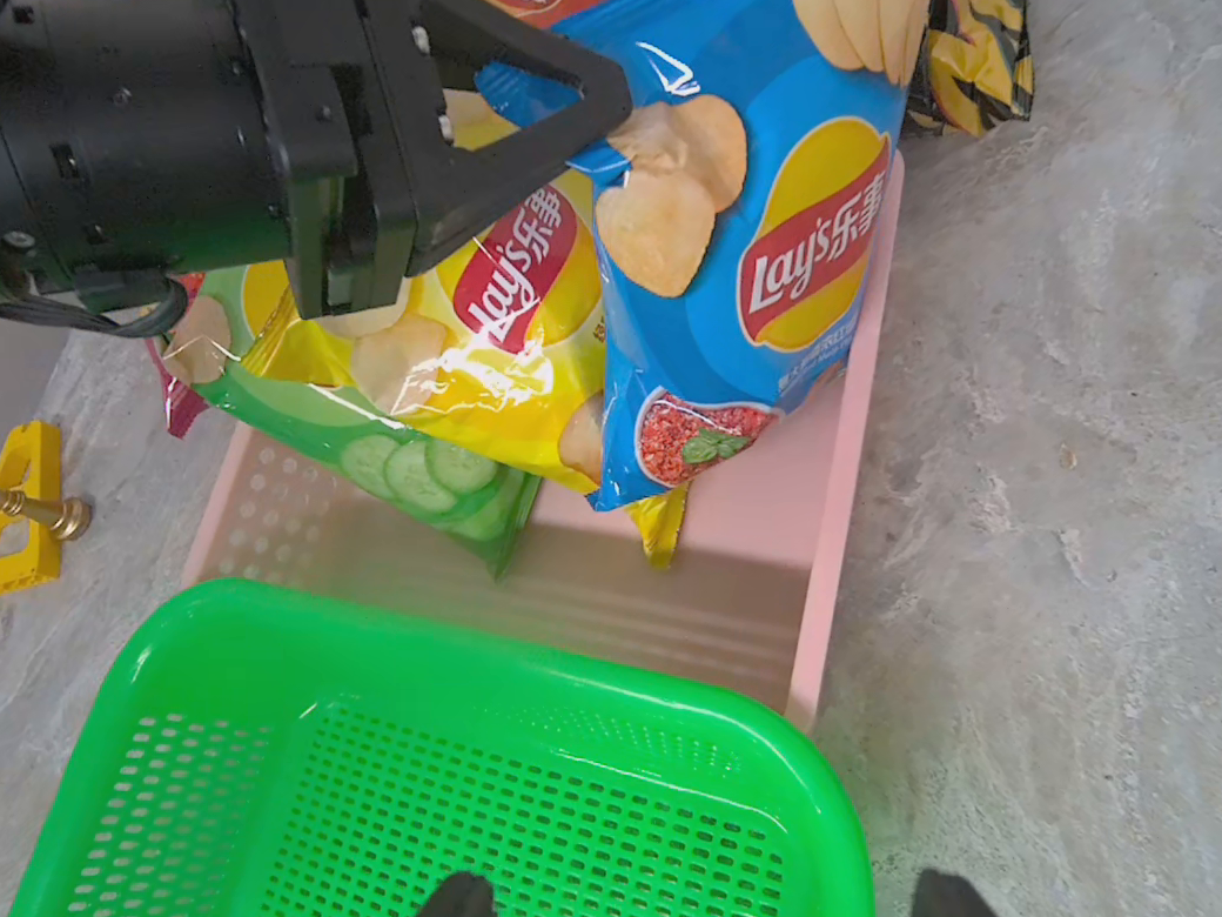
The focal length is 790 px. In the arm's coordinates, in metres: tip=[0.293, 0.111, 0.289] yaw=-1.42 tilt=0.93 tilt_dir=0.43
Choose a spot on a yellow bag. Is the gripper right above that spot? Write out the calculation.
Yellow bag: at (463, 346)
Where the gripper would land: (925, 856)
Offset right in the picture ~ -0.166 m
Offset up in the picture ~ 0.188 m
Picture right, in the arm's axes = (cos(yaw), sin(yaw)) = (cos(-1.42), sin(-1.42)) = (0.150, -0.989)
Picture up, in the arm's axes = (-sin(yaw), cos(yaw)) = (0.989, 0.150)
Move = offset right * picture right + offset up * picture up = -0.166 * (0.150, -0.989) + 0.188 * (0.989, 0.150) = (0.161, 0.192) m
Goal = tip + move = (0.293, 0.111) + (0.161, 0.192) = (0.454, 0.303) m
Distance to move = sqrt(0.161**2 + 0.192**2) = 0.251 m
Lined up (within 0.02 m)? 0.251 >= 0.02, so no
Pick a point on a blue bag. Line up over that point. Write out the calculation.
Blue bag: at (780, 199)
Where the gripper would land: (925, 856)
Offset right in the picture ~ -0.013 m
Offset up in the picture ~ 0.192 m
Picture right, in the arm's axes = (cos(yaw), sin(yaw)) = (cos(-1.42), sin(-1.42)) = (0.150, -0.989)
Picture up, in the arm's axes = (-sin(yaw), cos(yaw)) = (0.989, 0.150)
Move = offset right * picture right + offset up * picture up = -0.013 * (0.150, -0.989) + 0.192 * (0.989, 0.150) = (0.188, 0.042) m
Goal = tip + move = (0.293, 0.111) + (0.188, 0.042) = (0.481, 0.153) m
Distance to move = sqrt(0.188**2 + 0.042**2) = 0.193 m
Lined up before the move (within 0.02 m)? 0.193 >= 0.02, so no
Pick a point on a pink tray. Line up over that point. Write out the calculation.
Pink tray: at (706, 603)
Where the gripper would land: (925, 856)
Offset right in the picture ~ -0.098 m
Offset up in the picture ~ 0.108 m
Picture right, in the arm's axes = (cos(yaw), sin(yaw)) = (cos(-1.42), sin(-1.42)) = (0.150, -0.989)
Picture up, in the arm's axes = (-sin(yaw), cos(yaw)) = (0.989, 0.150)
Move = offset right * picture right + offset up * picture up = -0.098 * (0.150, -0.989) + 0.108 * (0.989, 0.150) = (0.092, 0.113) m
Goal = tip + move = (0.293, 0.111) + (0.092, 0.113) = (0.385, 0.224) m
Distance to move = sqrt(0.092**2 + 0.113**2) = 0.146 m
Lined up before the move (within 0.02 m)? 0.146 >= 0.02, so no
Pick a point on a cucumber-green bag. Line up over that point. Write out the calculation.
Cucumber-green bag: at (413, 474)
Where the gripper would land: (925, 856)
Offset right in the picture ~ -0.224 m
Offset up in the picture ~ 0.157 m
Picture right, in the arm's axes = (cos(yaw), sin(yaw)) = (cos(-1.42), sin(-1.42)) = (0.150, -0.989)
Picture up, in the arm's axes = (-sin(yaw), cos(yaw)) = (0.989, 0.150)
Move = offset right * picture right + offset up * picture up = -0.224 * (0.150, -0.989) + 0.157 * (0.989, 0.150) = (0.122, 0.245) m
Goal = tip + move = (0.293, 0.111) + (0.122, 0.245) = (0.415, 0.356) m
Distance to move = sqrt(0.122**2 + 0.245**2) = 0.274 m
Lined up before the move (within 0.02 m)? 0.274 >= 0.02, so no
